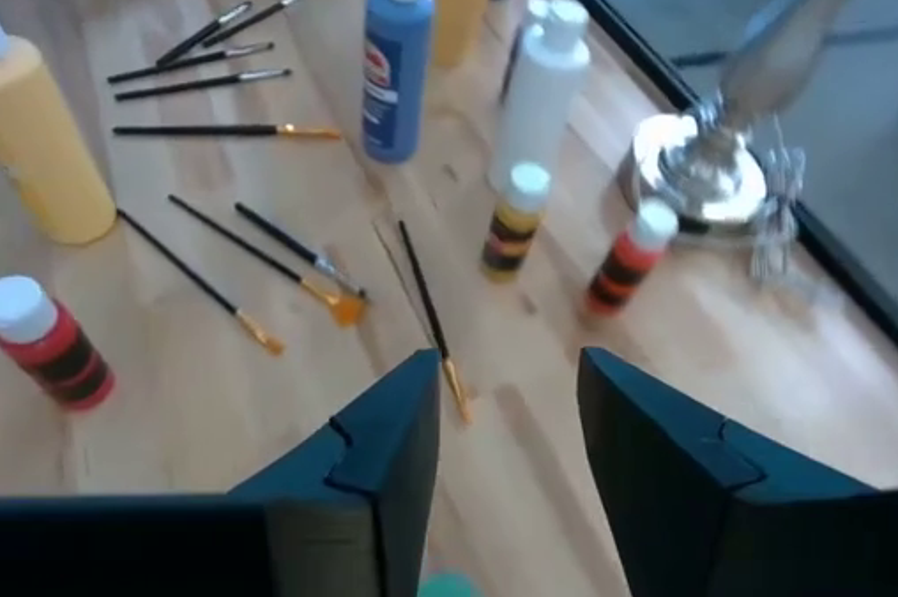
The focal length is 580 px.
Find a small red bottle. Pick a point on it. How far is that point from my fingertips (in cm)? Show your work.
Where the fingertips would meet: at (523, 378), depth ≈ 10.9 cm
Small red bottle: at (36, 331), depth ≈ 27.9 cm
Forward = object depth - fingertip depth = 27.9 - 10.9 = 17.0 cm
Right of the fingertips ≈ -22.2 cm
Down from the fingertips ≈ 0.7 cm
Distance = sqrt(forward^2 + right^2 + down^2) = sqrt(17.0^2 + (-22.2)^2 + 0.7^2) = 28.0 cm
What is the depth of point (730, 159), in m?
0.477
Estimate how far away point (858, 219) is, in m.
1.874
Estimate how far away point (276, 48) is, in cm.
56.3
